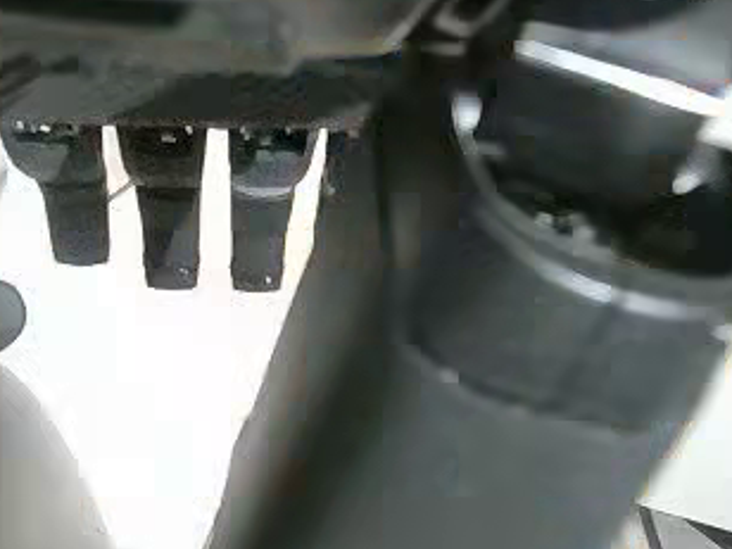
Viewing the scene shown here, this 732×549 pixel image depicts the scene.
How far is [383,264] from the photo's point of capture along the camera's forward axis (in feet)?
0.21

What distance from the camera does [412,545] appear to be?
63 mm

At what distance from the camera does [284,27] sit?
0.06m

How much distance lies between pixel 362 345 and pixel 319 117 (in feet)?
0.11

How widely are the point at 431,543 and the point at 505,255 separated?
0.03 m

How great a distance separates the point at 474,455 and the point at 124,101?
0.180 ft

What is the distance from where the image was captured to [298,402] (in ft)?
0.22

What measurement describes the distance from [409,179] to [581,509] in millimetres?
33

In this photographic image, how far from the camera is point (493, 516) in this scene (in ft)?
0.20

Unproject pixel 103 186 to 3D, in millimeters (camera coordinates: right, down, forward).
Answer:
(-50, -17, 133)

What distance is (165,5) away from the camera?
60 mm

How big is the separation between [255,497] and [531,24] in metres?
0.05

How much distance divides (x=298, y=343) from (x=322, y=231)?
0.01 m

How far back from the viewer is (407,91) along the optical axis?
67 millimetres

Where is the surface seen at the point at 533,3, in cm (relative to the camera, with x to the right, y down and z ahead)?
(1.3, -2.1, 6.2)

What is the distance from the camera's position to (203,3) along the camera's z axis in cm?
6.0

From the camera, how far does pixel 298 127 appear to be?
0.09m

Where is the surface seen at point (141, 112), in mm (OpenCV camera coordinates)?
(-27, -19, 85)
